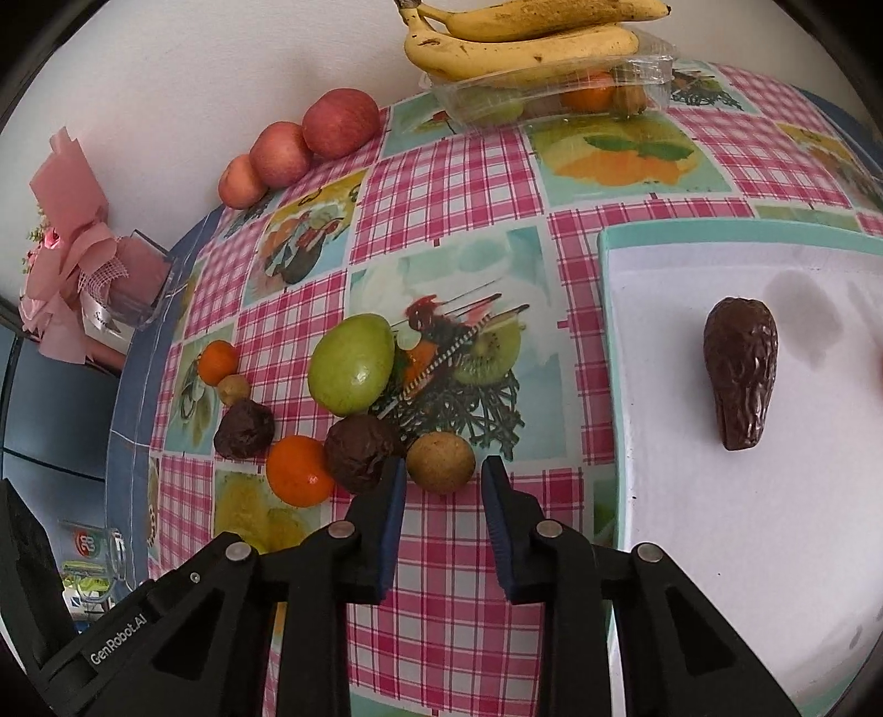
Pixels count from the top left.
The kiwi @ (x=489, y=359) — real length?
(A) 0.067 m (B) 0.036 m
B

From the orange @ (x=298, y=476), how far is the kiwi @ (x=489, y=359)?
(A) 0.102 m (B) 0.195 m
A

